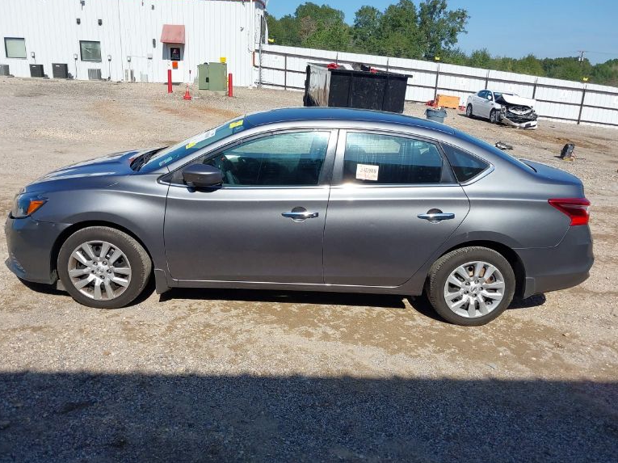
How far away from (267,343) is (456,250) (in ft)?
5.72

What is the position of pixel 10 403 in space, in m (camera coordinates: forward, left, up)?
(3.21, 1.83, -1.06)

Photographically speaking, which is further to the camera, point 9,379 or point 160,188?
point 160,188

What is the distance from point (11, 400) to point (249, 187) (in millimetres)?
2231

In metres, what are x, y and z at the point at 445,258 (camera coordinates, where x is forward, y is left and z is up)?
(4.40, -1.14, -0.23)

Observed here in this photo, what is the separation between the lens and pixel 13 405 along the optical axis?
320cm

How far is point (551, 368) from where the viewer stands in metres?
4.04

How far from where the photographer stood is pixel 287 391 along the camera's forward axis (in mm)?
3519

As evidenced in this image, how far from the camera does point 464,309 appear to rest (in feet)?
14.8

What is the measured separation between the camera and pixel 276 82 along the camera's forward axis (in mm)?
33001

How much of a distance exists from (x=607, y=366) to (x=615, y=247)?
145 inches

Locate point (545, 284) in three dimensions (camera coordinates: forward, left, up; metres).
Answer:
(4.55, -2.04, -0.46)

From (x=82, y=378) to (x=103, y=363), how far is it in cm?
20

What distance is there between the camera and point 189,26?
3225 centimetres

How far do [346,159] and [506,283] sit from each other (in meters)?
1.72

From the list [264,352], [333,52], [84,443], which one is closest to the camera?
[84,443]

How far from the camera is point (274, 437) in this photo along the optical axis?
3.08m

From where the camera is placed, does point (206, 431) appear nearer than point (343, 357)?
Yes

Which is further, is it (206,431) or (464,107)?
(464,107)

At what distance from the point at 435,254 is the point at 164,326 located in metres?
2.30

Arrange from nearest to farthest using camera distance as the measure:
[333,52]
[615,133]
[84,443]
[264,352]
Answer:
[84,443] < [264,352] < [615,133] < [333,52]

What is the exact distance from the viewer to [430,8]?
70873 millimetres

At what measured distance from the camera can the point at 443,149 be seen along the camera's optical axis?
4.46 meters
